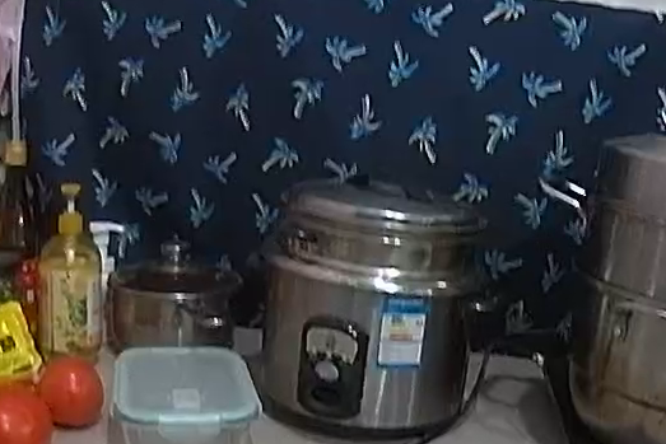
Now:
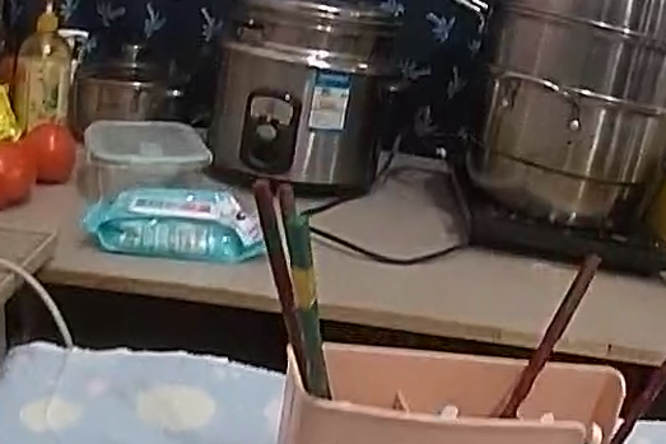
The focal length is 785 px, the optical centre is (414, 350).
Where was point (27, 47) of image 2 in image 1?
[49, 251]
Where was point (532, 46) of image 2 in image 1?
[646, 259]
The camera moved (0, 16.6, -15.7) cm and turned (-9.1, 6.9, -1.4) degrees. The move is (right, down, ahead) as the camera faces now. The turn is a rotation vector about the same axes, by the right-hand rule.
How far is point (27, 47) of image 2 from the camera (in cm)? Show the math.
In image 1: (49, 251)
Lens distortion: too large to triangulate
Depth ~ 97.6 cm
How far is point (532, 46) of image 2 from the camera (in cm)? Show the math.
In image 1: (646, 259)
Lens distortion: too large to triangulate
Depth ~ 86.9 cm
